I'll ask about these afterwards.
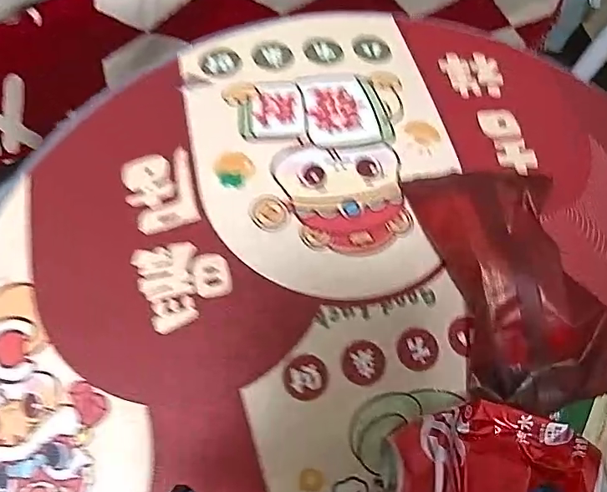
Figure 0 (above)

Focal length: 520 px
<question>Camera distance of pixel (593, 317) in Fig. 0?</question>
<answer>216 mm</answer>
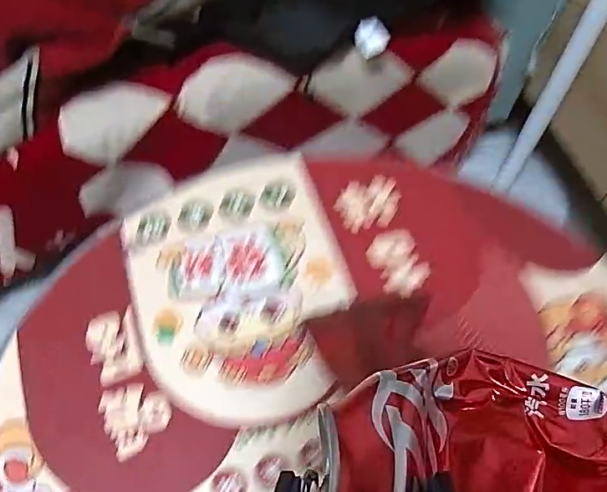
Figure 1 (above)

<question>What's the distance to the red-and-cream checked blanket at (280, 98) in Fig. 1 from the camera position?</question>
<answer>689 mm</answer>
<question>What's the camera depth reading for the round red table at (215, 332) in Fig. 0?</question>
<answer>234 mm</answer>
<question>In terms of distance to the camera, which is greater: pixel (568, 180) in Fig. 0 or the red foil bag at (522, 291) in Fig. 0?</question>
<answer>Pixel (568, 180) in Fig. 0</answer>
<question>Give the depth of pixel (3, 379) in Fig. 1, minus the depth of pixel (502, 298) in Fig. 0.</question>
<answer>88 mm</answer>
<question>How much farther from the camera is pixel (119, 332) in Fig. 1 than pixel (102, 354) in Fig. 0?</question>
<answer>109 mm</answer>
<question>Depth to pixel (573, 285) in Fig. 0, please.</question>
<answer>223 mm</answer>
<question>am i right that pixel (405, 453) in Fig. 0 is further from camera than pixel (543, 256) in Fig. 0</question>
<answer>No</answer>
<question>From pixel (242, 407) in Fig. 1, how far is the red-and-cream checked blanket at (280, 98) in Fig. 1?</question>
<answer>485 mm</answer>
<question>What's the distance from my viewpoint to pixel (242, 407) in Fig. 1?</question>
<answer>311 mm</answer>
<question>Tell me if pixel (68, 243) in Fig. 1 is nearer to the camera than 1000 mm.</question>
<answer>Yes</answer>
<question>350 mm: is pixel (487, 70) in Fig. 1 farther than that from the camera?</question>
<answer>Yes</answer>
